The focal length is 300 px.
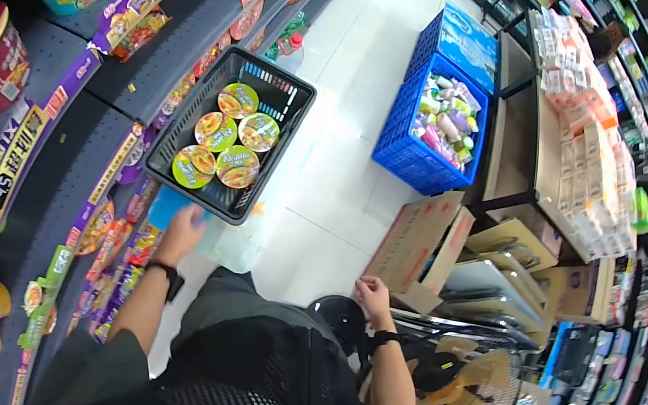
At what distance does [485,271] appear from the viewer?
123.7 centimetres

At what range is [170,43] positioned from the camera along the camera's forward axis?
566 millimetres

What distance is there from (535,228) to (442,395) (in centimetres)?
119.3

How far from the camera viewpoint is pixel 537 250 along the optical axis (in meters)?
1.39

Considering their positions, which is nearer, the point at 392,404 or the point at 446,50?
the point at 392,404

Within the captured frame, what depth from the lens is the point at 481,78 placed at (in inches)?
64.04

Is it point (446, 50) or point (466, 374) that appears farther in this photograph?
point (446, 50)

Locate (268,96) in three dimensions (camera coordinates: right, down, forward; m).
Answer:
(-0.185, -0.365, 0.986)

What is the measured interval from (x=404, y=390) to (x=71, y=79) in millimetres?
720

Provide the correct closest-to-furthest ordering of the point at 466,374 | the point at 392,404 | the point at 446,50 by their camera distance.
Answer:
the point at 392,404 < the point at 466,374 < the point at 446,50

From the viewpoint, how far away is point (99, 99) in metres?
0.51

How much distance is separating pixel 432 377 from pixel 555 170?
3.559ft

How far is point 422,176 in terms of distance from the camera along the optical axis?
1.64 m

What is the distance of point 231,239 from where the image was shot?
0.98m

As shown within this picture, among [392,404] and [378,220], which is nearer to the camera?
[392,404]

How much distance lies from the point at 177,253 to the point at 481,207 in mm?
1407

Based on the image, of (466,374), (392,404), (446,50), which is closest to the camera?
(392,404)

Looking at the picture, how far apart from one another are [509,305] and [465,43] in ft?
5.20

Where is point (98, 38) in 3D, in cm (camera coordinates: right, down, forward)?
(-28.5, -21.5, 26.7)

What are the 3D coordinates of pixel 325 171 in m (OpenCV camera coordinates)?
(0.011, -0.169, 1.635)

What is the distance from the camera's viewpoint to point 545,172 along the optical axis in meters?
1.08

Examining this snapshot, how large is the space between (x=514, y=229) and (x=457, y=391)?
110.0 centimetres

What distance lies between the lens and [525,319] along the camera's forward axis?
1.27 m
